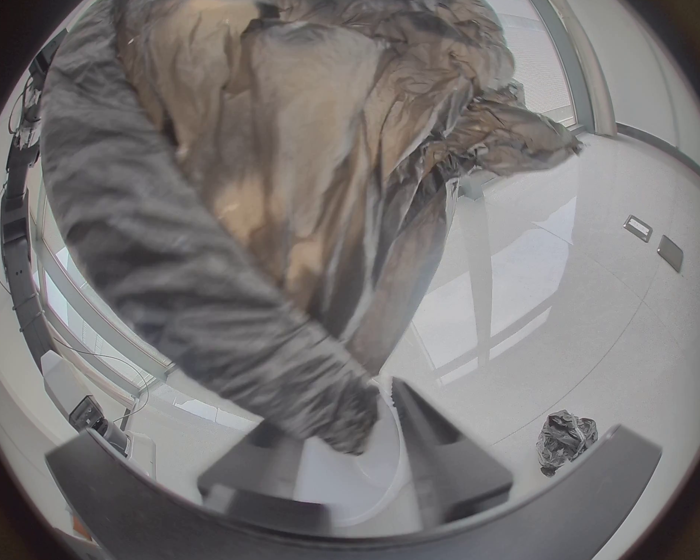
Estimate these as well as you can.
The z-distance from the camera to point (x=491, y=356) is 0.368 meters.
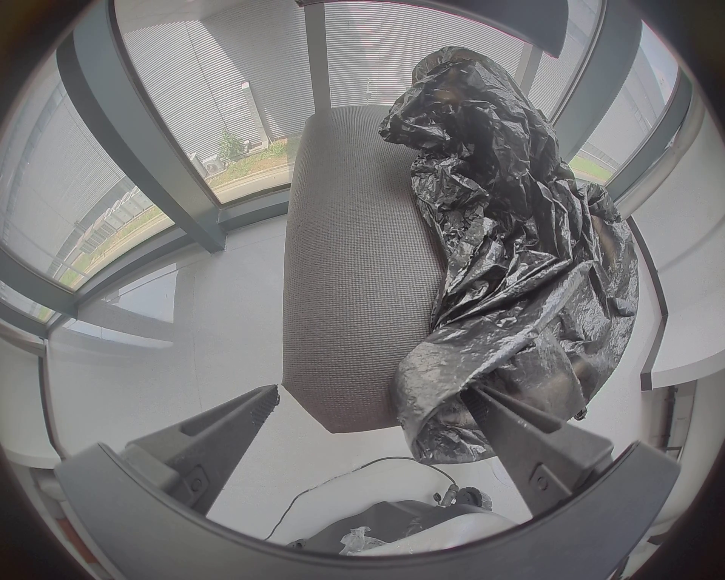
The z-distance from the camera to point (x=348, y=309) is 0.117 meters.
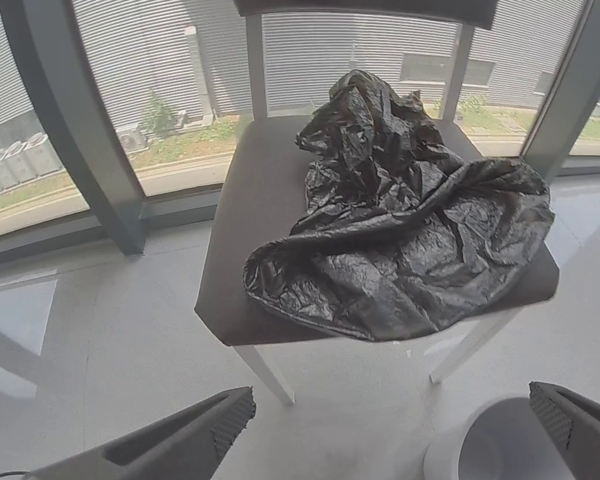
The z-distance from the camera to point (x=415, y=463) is 0.477 meters.
